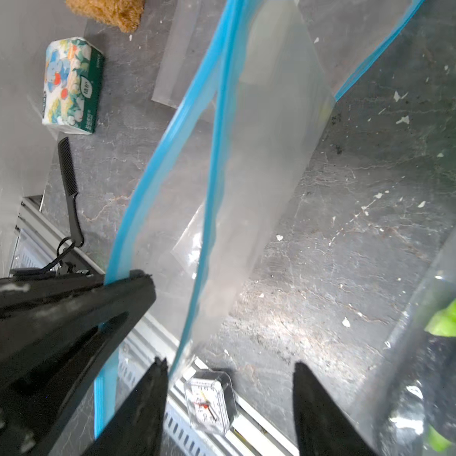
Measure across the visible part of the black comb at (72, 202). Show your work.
Actual size ~ 21.6 cm
Opposite edges: (63, 138), (79, 246)
Size in the image = sqrt((79 - 63)**2 + (246 - 138)**2) = 109 px
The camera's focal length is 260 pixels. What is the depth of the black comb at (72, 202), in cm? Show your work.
Distance from the camera = focal length * actual size / size in the image = 260 * 21.6 / 109 = 51.5 cm
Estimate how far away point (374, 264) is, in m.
0.264
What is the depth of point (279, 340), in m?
0.310
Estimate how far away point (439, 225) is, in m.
0.240
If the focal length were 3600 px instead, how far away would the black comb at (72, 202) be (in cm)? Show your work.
Distance from the camera = focal length * actual size / size in the image = 3600 * 21.6 / 109 = 713.4 cm
